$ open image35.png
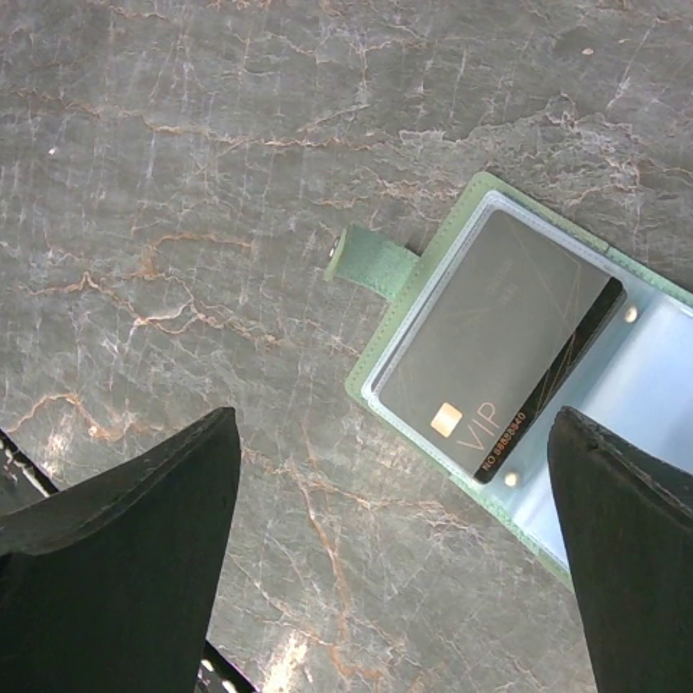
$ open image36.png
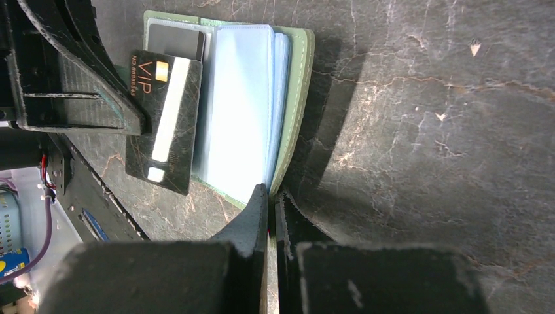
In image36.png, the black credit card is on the left.
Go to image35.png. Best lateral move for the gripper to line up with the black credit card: right.
